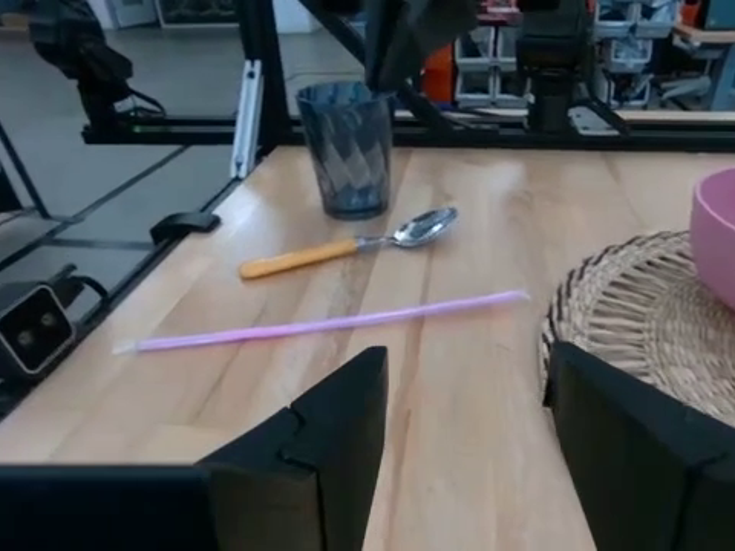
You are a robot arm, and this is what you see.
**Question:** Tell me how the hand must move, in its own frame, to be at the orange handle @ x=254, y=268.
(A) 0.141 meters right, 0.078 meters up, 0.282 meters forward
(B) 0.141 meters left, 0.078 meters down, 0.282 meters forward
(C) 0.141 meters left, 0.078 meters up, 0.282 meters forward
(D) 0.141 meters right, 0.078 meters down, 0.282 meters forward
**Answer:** B

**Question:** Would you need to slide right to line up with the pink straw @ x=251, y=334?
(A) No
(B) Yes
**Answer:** A

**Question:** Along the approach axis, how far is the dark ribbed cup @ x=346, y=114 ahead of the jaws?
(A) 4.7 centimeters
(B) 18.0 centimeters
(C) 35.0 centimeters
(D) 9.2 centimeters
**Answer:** C

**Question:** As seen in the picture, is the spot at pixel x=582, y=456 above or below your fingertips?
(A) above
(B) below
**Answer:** B

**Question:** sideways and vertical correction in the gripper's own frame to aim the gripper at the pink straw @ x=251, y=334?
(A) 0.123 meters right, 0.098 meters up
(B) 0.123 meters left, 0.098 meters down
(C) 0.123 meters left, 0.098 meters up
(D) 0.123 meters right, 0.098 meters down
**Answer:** B

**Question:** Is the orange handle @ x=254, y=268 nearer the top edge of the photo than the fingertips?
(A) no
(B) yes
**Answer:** B

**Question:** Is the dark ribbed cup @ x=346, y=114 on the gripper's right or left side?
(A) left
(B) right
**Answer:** A

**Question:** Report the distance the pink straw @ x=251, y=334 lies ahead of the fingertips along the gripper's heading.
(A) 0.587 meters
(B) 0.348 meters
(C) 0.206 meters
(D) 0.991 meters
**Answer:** C

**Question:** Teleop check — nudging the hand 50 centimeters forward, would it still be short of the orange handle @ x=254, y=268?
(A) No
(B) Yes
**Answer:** A

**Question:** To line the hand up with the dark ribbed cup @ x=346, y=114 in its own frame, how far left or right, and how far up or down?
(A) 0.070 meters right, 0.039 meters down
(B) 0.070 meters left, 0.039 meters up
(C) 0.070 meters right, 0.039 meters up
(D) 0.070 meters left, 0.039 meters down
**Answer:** B

